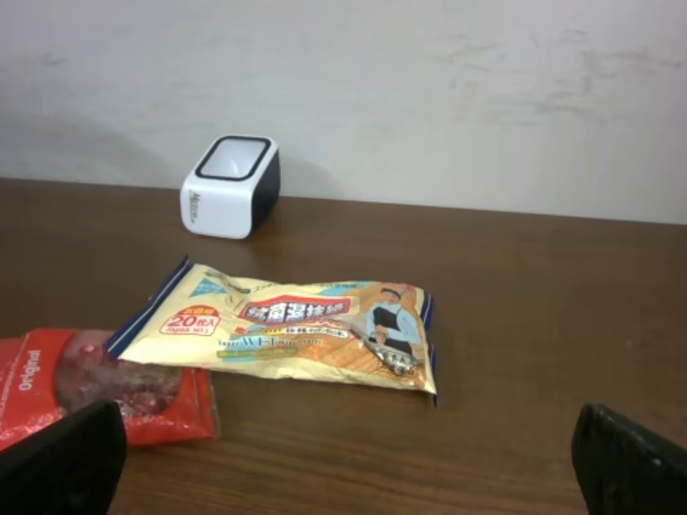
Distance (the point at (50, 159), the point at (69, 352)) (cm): 53.1
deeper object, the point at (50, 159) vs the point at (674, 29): point at (50, 159)
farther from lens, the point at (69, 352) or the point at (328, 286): point at (328, 286)
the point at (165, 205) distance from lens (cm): 63.9
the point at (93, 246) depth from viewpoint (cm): 53.6
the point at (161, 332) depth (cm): 32.7
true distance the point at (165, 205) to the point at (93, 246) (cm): 12.7
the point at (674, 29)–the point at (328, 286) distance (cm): 45.1
